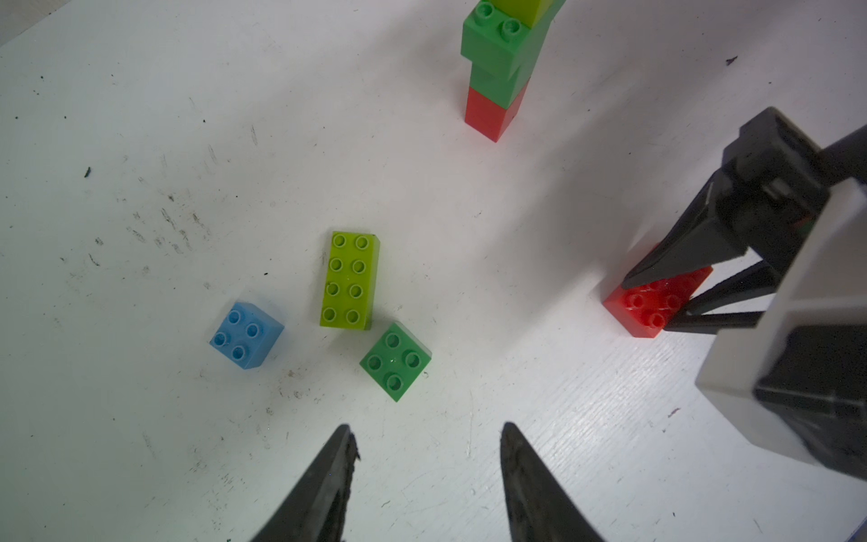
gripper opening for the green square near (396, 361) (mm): 31
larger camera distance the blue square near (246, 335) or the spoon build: blue square
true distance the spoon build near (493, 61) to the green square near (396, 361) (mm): 167
